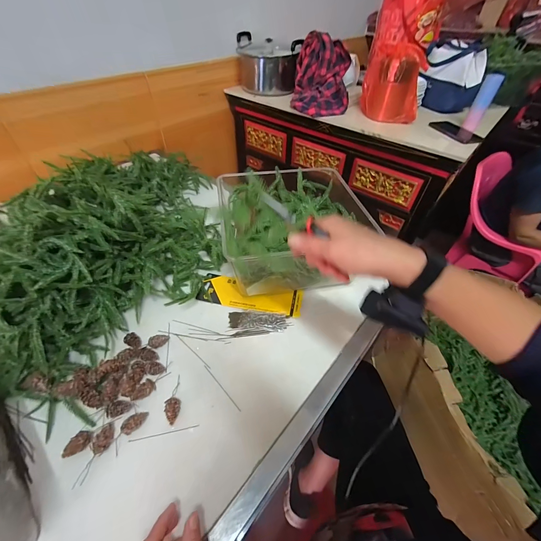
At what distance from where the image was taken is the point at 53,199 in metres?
0.527

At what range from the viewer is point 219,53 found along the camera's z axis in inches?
47.96

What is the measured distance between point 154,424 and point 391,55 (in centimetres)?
111.4

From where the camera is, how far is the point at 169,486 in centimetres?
35.0

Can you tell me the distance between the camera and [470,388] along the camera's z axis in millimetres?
828

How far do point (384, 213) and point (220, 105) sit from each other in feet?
2.842

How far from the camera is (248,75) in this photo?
106.6 centimetres

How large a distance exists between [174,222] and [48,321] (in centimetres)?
33.3

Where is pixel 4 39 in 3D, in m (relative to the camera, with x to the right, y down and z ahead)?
(-0.943, -0.820, 0.922)

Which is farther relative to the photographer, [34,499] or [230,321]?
[230,321]

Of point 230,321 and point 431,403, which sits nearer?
point 230,321

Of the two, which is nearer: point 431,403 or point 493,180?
point 431,403

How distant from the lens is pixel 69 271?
456 millimetres

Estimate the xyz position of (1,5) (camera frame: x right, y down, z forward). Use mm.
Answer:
(-912, -898, 883)

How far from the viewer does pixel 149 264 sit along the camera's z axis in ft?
1.749

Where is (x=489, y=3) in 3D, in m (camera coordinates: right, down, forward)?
(1.285, -1.568, 1.530)

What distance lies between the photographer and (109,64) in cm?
112.6

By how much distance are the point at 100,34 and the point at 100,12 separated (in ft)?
0.236

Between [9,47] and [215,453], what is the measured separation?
58.22 inches

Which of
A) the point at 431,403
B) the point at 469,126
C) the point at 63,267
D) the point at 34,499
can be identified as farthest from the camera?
the point at 469,126

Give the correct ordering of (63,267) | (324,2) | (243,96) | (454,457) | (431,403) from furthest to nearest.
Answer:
(324,2) > (243,96) > (431,403) > (454,457) > (63,267)

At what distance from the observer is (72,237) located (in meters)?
0.467

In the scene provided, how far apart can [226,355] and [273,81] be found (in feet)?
3.665
